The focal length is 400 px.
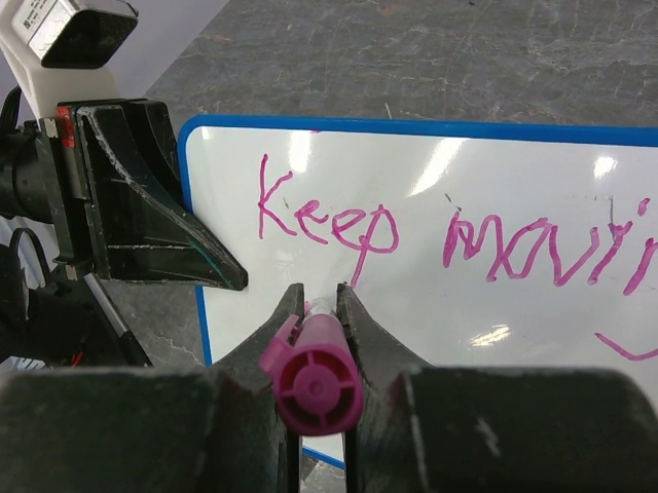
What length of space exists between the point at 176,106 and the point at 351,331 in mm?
510

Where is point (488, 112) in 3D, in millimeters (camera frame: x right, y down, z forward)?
(138, -115, 340)

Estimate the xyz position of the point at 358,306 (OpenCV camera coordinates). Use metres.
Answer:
(0.009, 0.018, 0.123)

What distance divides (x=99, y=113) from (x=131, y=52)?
1.583 ft

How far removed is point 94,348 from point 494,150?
15.94 inches

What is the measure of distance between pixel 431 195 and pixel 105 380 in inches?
6.26

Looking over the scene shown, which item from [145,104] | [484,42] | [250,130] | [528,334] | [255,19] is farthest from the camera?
[255,19]

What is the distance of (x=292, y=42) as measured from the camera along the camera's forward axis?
0.480 meters

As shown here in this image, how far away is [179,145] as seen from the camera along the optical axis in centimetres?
23.1

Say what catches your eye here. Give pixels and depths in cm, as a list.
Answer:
- magenta marker [314, 382]: 7.3 cm

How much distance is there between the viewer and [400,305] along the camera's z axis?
0.652 feet

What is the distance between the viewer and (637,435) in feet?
0.103

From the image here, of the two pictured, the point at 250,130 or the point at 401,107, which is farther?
the point at 401,107

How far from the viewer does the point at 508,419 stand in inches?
1.27

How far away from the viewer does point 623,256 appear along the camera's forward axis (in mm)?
149

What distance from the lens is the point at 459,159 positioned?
0.166 meters

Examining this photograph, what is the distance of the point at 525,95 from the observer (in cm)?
33.4

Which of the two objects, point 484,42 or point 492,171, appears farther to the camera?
point 484,42
